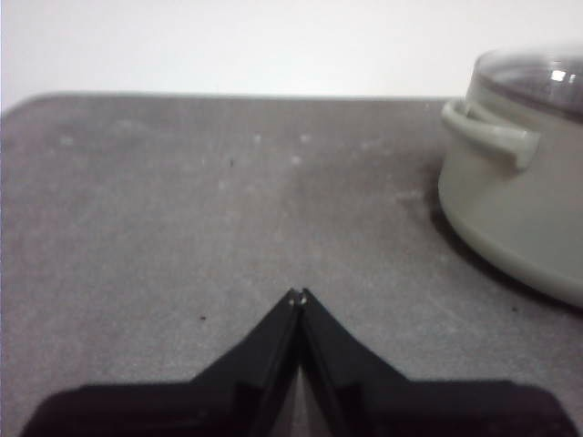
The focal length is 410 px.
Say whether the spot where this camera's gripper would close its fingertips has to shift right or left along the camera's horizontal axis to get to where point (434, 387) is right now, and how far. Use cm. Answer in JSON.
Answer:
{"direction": "right", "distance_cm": 1.8}

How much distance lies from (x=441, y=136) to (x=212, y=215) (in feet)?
1.170

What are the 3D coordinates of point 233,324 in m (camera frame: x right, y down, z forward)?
(-0.043, 0.071, 0.277)

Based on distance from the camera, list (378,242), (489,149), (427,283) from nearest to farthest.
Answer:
(489,149), (427,283), (378,242)

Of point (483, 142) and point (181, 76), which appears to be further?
point (181, 76)

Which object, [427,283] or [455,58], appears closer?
[427,283]

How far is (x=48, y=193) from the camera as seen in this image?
0.413m

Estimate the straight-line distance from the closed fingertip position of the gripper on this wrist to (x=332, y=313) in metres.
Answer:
0.162

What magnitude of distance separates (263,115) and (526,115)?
17.09 inches

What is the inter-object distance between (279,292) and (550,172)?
194 millimetres

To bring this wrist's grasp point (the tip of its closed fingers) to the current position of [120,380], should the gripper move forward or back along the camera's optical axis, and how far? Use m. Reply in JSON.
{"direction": "forward", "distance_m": 0.107}

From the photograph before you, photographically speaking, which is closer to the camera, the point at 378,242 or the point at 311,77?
the point at 378,242

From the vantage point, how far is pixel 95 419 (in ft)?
0.171

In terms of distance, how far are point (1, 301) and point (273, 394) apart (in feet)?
0.941

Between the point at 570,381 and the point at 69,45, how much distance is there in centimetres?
77.6

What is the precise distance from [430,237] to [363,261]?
75 mm

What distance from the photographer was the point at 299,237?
1.192 ft

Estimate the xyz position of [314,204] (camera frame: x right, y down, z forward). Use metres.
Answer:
(0.016, -0.015, 0.413)

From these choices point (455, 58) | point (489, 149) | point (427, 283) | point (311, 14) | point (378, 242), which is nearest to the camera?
point (489, 149)

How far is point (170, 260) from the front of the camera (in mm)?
331

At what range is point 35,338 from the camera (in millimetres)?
262

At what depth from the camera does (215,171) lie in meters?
0.467

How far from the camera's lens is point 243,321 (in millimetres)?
280

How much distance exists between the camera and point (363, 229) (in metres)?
0.376

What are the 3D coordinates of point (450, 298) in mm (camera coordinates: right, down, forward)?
(111, 58, 305)

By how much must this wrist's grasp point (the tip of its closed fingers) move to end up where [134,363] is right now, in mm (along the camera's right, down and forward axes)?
(-98, 60, 116)

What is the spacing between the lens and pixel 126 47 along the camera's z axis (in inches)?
26.59
